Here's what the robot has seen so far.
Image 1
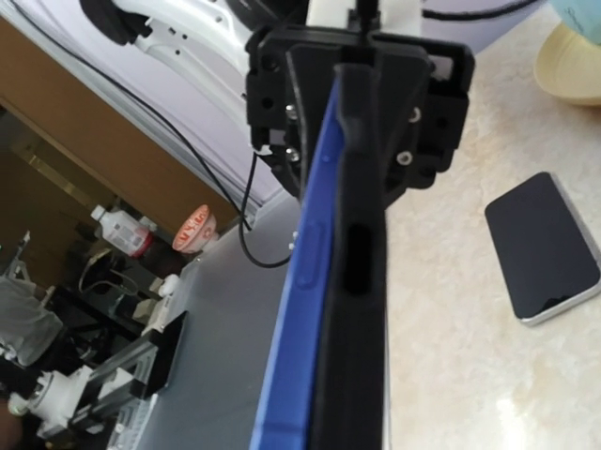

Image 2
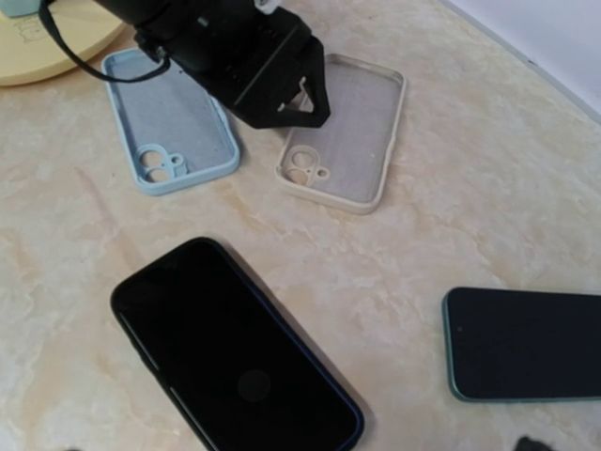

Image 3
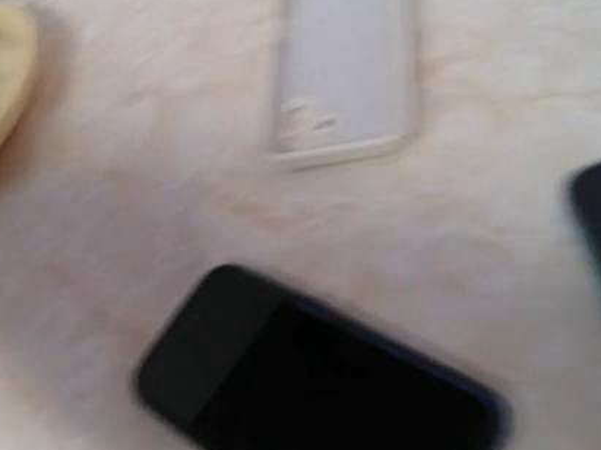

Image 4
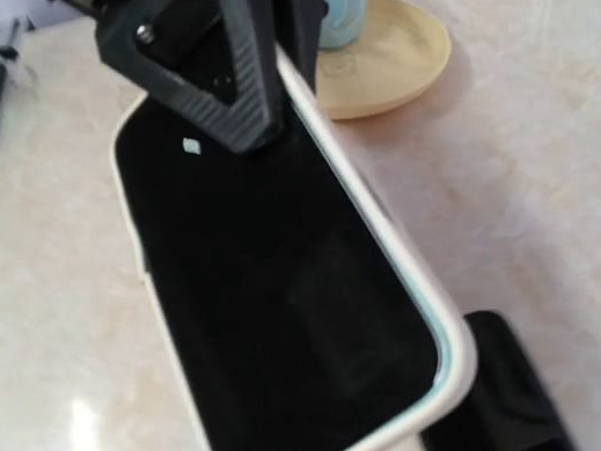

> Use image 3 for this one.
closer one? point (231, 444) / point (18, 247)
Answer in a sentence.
Of the two, point (231, 444) and point (18, 247), the one nearest the camera is point (231, 444).
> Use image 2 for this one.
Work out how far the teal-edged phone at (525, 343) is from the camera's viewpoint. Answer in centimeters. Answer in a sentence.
Measured from the camera, the teal-edged phone at (525, 343) is 27.2 cm away.
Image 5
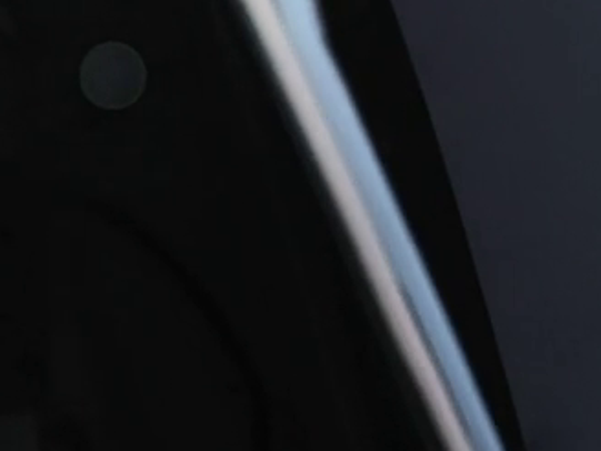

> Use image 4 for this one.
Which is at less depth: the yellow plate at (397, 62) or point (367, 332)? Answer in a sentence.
Comparing how far the yellow plate at (397, 62) and point (367, 332) are from the camera, the nearer is point (367, 332).
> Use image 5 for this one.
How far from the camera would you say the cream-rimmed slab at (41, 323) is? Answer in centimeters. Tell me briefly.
The cream-rimmed slab at (41, 323) sits 9.3 cm from the camera.
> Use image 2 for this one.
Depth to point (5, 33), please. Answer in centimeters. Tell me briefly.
Point (5, 33) appears at a camera distance of 39.5 cm.
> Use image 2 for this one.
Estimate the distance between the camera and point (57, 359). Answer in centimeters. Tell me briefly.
The camera sees point (57, 359) at a depth of 25.3 cm.
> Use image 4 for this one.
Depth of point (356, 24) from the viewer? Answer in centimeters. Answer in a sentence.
Seen from the camera, point (356, 24) lies at a depth of 53.4 cm.
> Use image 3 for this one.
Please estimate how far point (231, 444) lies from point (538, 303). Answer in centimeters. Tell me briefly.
Point (231, 444) and point (538, 303) sit about 13.4 cm from each other.
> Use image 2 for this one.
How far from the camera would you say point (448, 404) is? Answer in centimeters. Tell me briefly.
Point (448, 404) has a depth from the camera of 25.9 cm.
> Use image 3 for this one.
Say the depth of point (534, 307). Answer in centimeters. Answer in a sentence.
Judging by eye, point (534, 307) is 28.8 cm from the camera.
